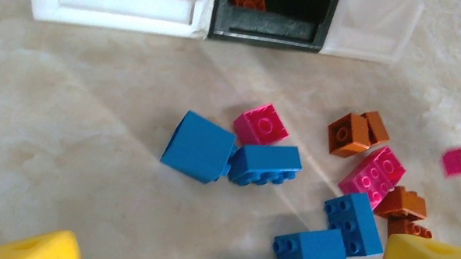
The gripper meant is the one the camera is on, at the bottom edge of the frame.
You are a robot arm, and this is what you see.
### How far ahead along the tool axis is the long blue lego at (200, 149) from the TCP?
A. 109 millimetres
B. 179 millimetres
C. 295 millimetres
A.

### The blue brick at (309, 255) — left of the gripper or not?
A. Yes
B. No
B.

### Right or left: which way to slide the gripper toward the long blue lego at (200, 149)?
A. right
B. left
B.

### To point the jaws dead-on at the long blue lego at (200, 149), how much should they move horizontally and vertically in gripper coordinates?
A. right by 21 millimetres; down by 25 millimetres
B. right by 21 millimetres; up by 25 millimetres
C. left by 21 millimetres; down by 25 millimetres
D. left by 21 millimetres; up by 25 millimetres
C.

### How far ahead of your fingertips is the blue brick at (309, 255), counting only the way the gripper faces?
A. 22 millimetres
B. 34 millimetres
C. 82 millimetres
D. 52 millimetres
C.

